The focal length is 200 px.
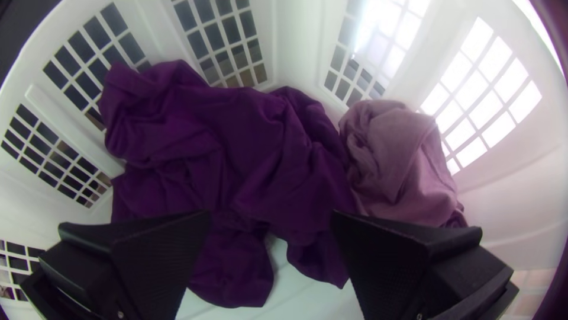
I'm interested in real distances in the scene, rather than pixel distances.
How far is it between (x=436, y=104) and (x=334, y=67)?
0.13 metres

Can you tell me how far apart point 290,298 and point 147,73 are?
0.30m

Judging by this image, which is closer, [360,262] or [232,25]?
[360,262]

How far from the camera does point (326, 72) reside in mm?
234

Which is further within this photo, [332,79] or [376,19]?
[332,79]

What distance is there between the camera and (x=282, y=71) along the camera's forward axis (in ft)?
0.87

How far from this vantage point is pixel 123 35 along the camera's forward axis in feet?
0.42

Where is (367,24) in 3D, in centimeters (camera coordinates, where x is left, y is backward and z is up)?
(-9.5, -14.8, 13.7)

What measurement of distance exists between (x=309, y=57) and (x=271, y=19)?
0.226 feet

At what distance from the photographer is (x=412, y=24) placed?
11.1 centimetres

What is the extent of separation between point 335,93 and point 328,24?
0.09 meters

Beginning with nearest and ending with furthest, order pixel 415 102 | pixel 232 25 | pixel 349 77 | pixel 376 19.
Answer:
pixel 376 19 → pixel 415 102 → pixel 232 25 → pixel 349 77

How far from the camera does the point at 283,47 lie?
23.4 centimetres

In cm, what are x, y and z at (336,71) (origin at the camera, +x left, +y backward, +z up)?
(-8.2, -22.2, 11.3)

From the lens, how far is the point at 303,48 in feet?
0.74

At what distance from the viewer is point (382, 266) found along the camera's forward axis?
0.196ft

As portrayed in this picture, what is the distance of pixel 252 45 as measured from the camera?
0.727 feet
